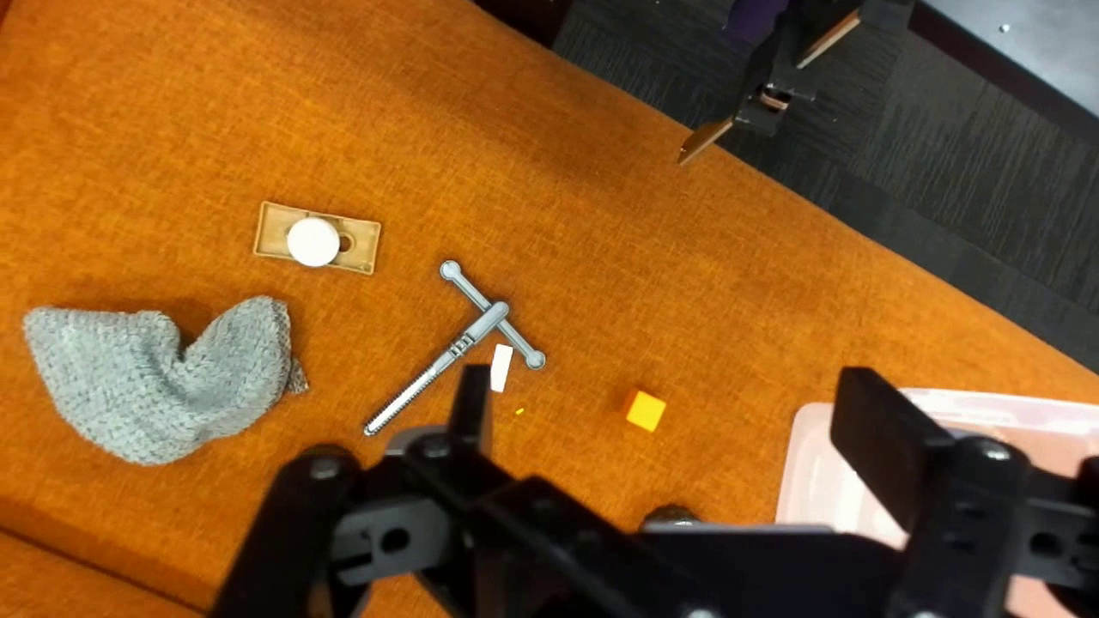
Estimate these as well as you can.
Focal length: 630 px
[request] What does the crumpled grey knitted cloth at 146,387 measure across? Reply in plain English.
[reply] The true width of the crumpled grey knitted cloth at 146,387 is 4.3 in.
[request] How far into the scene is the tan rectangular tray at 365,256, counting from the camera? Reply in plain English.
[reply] As far as I can tell, the tan rectangular tray at 365,256 is 20.5 in from the camera.
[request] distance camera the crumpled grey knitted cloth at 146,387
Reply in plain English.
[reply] From the viewpoint of this photo, the crumpled grey knitted cloth at 146,387 is 17.2 in away.
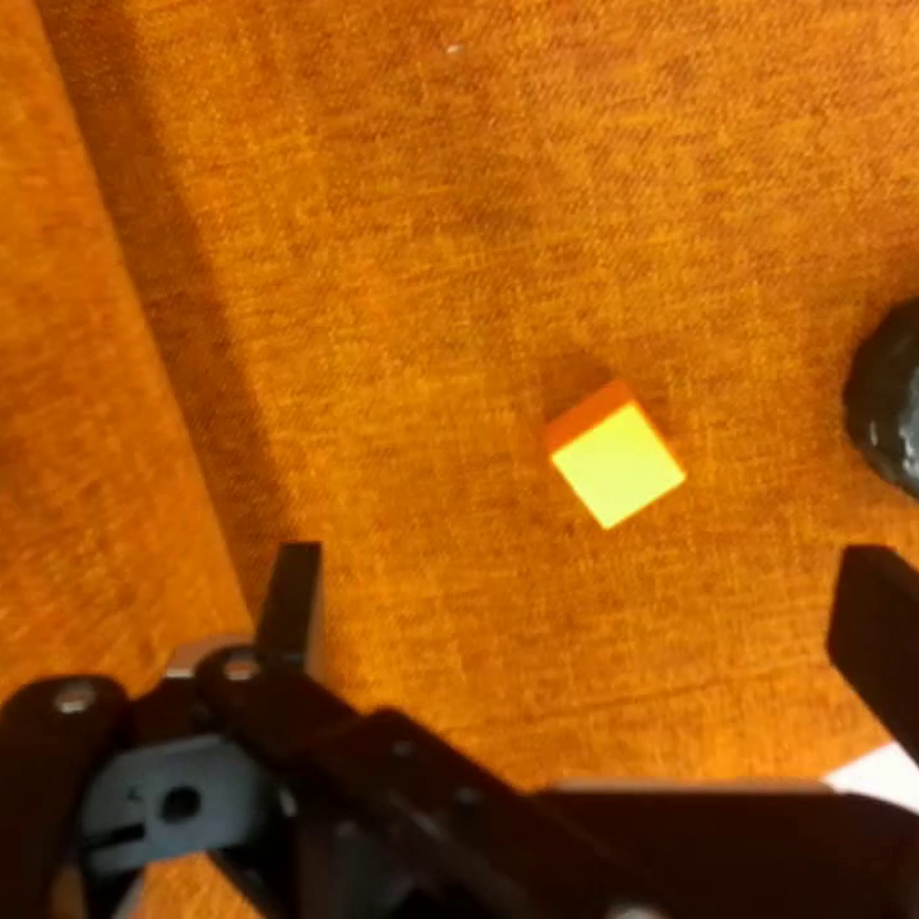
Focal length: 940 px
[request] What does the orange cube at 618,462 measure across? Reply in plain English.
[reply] The true width of the orange cube at 618,462 is 1.0 in.
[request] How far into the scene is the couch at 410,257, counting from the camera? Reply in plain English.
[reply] As far as I can tell, the couch at 410,257 is 9.8 in from the camera.
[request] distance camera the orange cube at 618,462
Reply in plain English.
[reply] From the viewpoint of this photo, the orange cube at 618,462 is 9.3 in away.
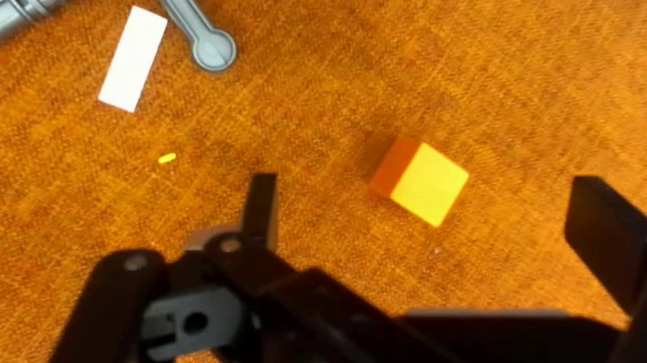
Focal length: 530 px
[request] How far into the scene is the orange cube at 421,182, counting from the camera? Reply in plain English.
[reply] As far as I can tell, the orange cube at 421,182 is 8.1 in from the camera.
